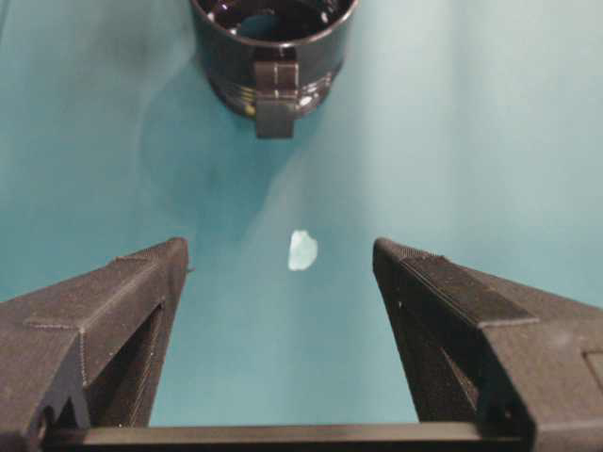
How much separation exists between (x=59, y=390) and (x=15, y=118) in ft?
0.75

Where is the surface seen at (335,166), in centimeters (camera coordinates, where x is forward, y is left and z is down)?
(28.0, -2.1, -2.6)

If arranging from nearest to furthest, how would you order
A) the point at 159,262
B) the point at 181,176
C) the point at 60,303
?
the point at 60,303 → the point at 159,262 → the point at 181,176

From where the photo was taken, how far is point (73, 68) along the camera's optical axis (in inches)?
11.42

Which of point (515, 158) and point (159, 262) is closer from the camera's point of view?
point (159, 262)

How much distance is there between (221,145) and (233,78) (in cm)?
4.0

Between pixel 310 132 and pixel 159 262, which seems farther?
pixel 310 132

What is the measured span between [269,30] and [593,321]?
21.2 cm

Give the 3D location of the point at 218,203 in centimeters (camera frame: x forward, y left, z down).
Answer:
(27.0, 3.3, -0.8)

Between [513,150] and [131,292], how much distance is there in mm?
224

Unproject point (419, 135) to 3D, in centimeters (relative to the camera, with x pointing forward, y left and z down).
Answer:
(28.7, -6.2, -4.2)

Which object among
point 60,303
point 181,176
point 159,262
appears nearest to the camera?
point 60,303

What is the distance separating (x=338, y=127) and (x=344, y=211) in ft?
0.14

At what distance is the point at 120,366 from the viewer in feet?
0.43

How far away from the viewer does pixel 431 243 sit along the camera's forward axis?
0.27 meters

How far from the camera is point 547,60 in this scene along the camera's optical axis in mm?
305

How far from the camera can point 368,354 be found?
0.827 ft

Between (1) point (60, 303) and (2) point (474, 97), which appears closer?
(1) point (60, 303)

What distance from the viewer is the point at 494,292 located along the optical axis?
0.11m

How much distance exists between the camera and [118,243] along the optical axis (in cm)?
26.3

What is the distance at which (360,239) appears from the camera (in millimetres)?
268

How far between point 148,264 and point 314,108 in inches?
6.64

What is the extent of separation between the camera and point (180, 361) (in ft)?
0.81
